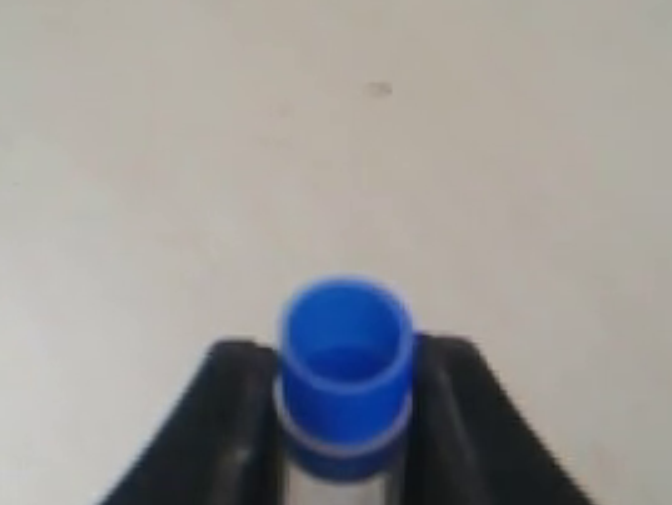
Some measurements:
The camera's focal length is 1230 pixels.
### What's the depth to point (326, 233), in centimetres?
approximately 35.1 centimetres

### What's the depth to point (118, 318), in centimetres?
approximately 32.4 centimetres

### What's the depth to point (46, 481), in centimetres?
approximately 29.2 centimetres

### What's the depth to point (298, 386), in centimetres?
approximately 10.5 centimetres

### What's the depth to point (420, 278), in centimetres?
approximately 34.4 centimetres

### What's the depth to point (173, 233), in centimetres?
approximately 34.6 centimetres

